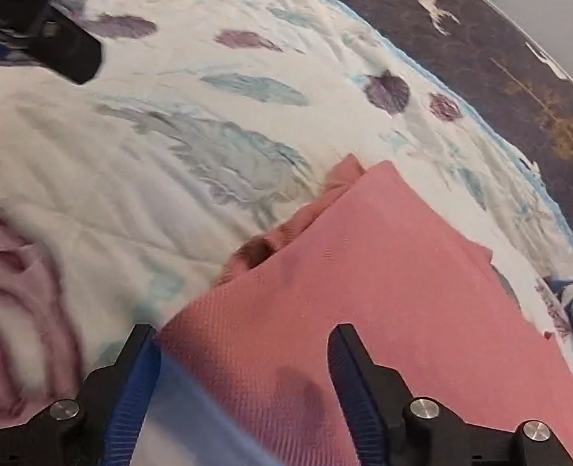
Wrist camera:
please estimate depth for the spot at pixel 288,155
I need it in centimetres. 26.4
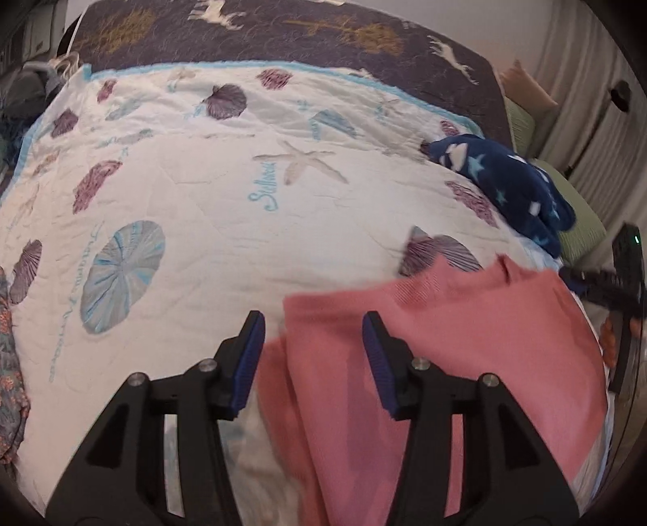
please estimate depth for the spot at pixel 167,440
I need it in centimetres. 8.8
